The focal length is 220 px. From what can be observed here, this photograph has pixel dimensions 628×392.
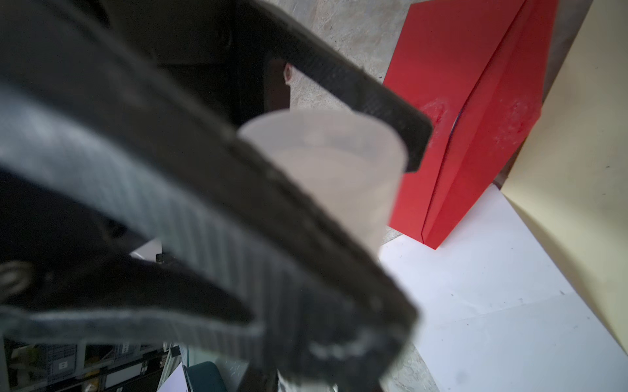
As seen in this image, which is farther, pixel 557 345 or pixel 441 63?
pixel 441 63

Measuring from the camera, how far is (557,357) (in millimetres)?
157

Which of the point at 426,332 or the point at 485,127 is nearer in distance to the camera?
the point at 485,127

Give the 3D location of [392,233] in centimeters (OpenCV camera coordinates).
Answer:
(10.1, 2.4, 24.6)

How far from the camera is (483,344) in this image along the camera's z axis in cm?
18.6

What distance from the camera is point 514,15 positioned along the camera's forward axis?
183 millimetres

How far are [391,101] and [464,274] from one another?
0.638 feet

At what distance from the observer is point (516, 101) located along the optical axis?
0.161 metres

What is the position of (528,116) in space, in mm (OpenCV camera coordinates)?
(152, -60, 148)

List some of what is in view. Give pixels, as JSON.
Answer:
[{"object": "pale cylinder", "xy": [339, 170]}]

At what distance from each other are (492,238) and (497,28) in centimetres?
16.9

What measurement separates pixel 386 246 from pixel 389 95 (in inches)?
8.19

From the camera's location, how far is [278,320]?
0.037 metres

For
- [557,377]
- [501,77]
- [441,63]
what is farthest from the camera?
[441,63]

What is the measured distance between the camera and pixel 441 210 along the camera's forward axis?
21.1 centimetres

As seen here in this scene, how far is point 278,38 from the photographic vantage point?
2.95 inches

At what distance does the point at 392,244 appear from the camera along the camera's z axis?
0.245m

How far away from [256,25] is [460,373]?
27.9 cm
